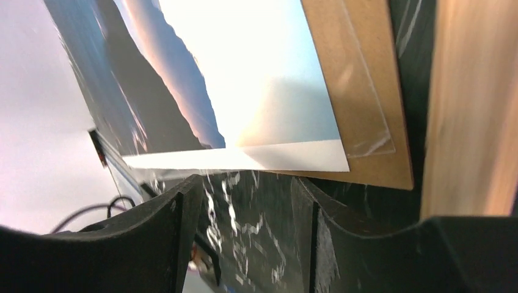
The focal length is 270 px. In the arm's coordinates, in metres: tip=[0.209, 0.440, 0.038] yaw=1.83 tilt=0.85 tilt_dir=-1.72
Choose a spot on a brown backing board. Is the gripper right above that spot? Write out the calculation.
Brown backing board: pixel (380, 170)
Where the gripper would land: (270, 165)
Gap right in the image ~ 0.060 m
Gap up in the image ~ 0.028 m
Image right, in the arm's axes = (cos(yaw), sin(yaw)) = (cos(1.83), sin(1.83)) = (-0.256, 0.967)
Image up, in the arm's axes = (-sin(yaw), cos(yaw)) = (-0.967, -0.256)
Move = gap right * image right + gap up * image up = 0.060 * (-0.256, 0.967) + 0.028 * (-0.967, -0.256) = (-0.042, 0.051) m
New position = tip + move = (0.209, 0.440) + (-0.042, 0.051) = (0.167, 0.491) m
Length of the move = sqrt((-0.042)**2 + 0.051**2) = 0.066 m
Lined up (within 0.02 m)? 0.066 >= 0.02, so no
